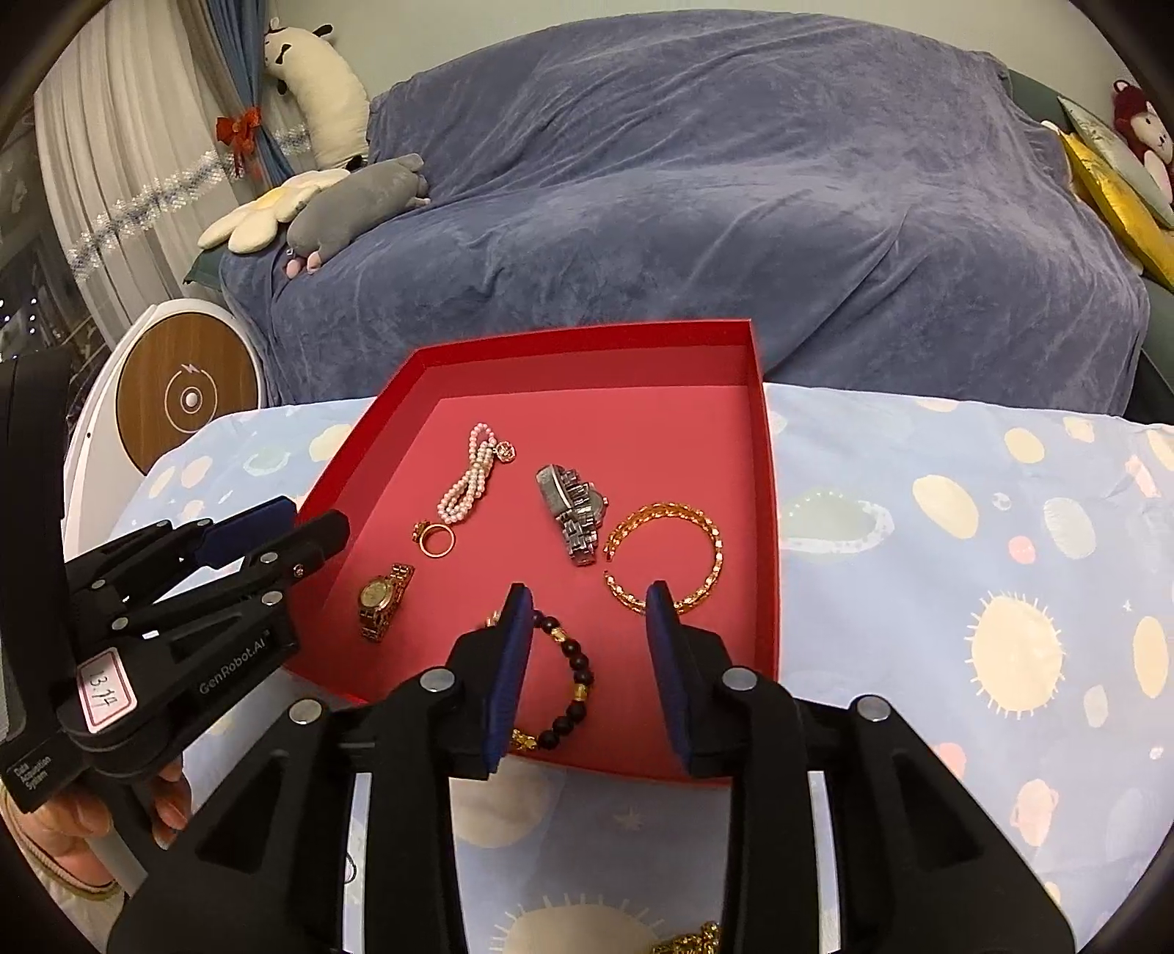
Turning the picture 90 degrees clockwise into portrait, which half would hold the cloth seen at column 952, row 544, the top or bottom?
(A) top (B) bottom
Answer: B
With x increasing rightward, is the step dx from the cloth seen at column 952, row 544 to the image centre positive?
(A) yes (B) no
Answer: B
